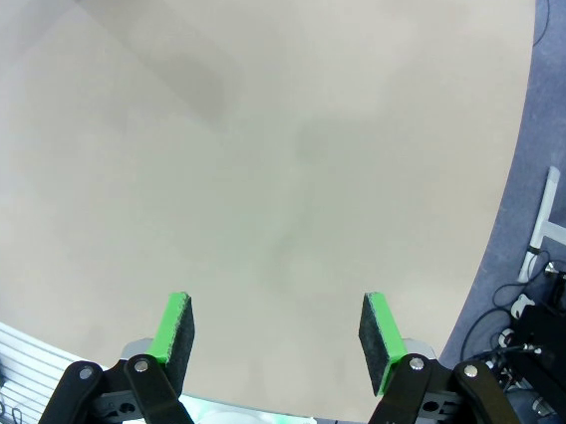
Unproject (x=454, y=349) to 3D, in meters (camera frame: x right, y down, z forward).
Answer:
(0.711, 0.565, 1.290)

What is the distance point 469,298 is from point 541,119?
760mm

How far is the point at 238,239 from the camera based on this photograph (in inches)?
12.60

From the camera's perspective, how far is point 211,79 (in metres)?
0.292

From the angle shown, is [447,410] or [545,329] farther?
[545,329]

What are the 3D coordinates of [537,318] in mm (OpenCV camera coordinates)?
(993, 409, 1107)

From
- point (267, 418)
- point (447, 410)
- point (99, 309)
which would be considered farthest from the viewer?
point (267, 418)

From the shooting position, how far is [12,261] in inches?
12.35

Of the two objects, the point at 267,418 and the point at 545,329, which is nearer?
the point at 267,418

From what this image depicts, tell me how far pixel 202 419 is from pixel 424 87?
55.9 cm

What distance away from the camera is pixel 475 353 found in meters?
1.297

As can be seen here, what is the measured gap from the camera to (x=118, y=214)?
1.018 feet

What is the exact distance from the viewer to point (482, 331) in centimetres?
127.7

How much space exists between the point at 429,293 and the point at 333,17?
282 mm

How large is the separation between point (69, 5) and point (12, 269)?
0.286 meters

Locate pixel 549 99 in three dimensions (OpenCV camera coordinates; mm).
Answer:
(1053, -455, 1095)

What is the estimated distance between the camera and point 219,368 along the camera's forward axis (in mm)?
346

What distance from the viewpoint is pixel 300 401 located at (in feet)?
1.180

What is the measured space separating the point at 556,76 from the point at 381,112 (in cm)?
136.1

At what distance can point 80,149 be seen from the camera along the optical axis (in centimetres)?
29.7

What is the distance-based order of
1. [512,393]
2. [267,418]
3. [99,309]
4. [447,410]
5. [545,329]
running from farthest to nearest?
1. [512,393]
2. [545,329]
3. [267,418]
4. [99,309]
5. [447,410]

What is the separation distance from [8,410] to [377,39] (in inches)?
35.78

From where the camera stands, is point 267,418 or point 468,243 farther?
point 267,418
